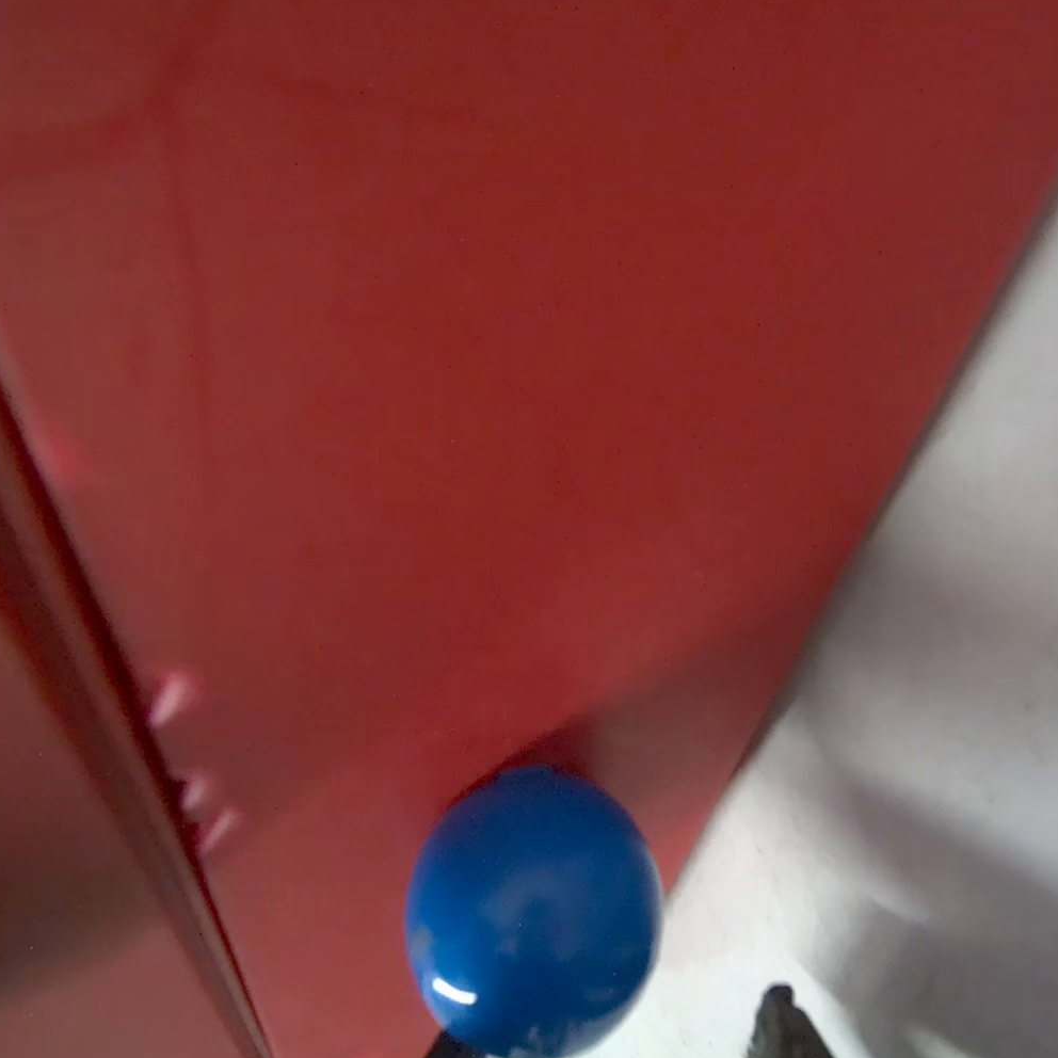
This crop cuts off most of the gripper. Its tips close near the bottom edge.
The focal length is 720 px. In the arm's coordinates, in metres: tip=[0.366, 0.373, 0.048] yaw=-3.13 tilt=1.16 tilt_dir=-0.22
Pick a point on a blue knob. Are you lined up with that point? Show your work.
Blue knob: pixel (531, 915)
Going straight down, the gripper lands at: (758, 1000)
Offset right in the image ~ 0.008 m (measured in the arm's xy plane; from this camera angle, the point appears left of the landing spot)
Offset up in the image ~ 0.027 m
Image right, in the arm's axes = (cos(yaw), sin(yaw)) = (cos(-3.13), sin(-3.13)) = (-1.000, -0.012)
Image up, in the arm's axes = (-sin(yaw), cos(yaw)) = (0.012, -1.000)
Move = offset right * image right + offset up * image up = 0.008 * (-1.000, -0.012) + 0.027 * (0.012, -1.000) = (-0.008, -0.027) m
Target = tip + move = (0.366, 0.373) + (-0.008, -0.027) = (0.358, 0.346) m
Length of the move = sqrt((-0.008)**2 + (-0.027)**2) = 0.028 m
Lined up (within 0.02 m)? 0.028 >= 0.02, so no
